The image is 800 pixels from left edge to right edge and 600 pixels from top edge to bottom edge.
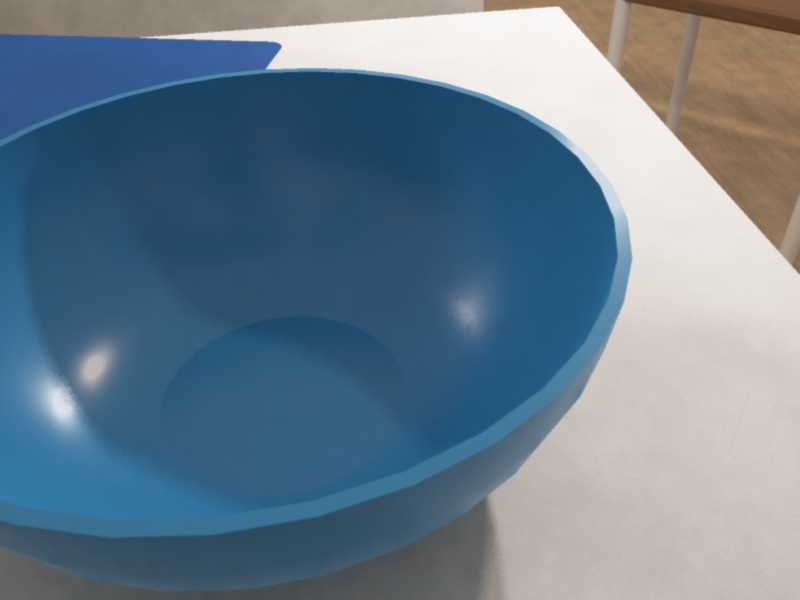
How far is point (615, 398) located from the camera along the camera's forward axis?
0.216 meters

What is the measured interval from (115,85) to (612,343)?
306 millimetres

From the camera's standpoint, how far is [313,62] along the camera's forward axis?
0.421 m

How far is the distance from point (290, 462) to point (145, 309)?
0.075 metres

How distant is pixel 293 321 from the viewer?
24.1 centimetres

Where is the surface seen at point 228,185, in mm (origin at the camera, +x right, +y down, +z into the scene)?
(-58, -39, 252)

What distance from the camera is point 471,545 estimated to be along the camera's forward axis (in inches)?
7.10

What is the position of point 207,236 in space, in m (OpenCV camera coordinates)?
(-0.064, -0.021, 0.250)

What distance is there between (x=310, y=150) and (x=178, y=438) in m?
0.105

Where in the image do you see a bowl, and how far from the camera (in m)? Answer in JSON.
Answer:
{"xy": [286, 320], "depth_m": 0.241}

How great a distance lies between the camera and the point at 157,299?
238mm

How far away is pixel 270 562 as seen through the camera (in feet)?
0.389

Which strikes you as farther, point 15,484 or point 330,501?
point 15,484

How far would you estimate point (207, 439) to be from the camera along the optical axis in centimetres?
20.3

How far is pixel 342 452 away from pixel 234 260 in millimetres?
85

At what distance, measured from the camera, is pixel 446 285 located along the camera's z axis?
0.234 metres

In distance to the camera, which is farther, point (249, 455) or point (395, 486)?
point (249, 455)

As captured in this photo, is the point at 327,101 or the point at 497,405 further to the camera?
the point at 327,101
